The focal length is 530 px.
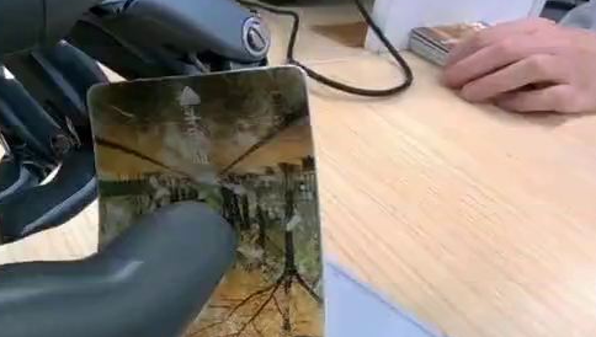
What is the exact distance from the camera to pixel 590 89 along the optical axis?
35.4cm

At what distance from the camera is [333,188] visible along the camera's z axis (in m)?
0.234

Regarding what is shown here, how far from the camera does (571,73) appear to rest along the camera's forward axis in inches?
13.53

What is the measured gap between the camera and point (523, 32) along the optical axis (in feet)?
1.139

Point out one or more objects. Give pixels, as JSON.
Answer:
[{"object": "counter", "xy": [551, 226]}]
